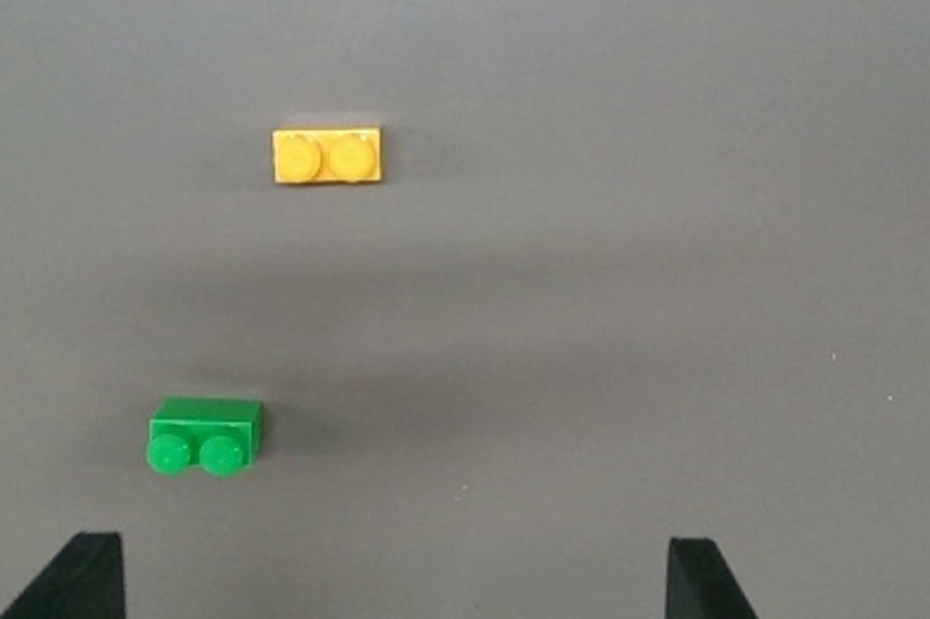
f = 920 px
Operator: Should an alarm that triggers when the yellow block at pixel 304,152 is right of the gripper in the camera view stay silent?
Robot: yes
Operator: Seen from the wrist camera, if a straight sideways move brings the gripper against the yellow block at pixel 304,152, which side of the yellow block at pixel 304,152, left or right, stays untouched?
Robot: left
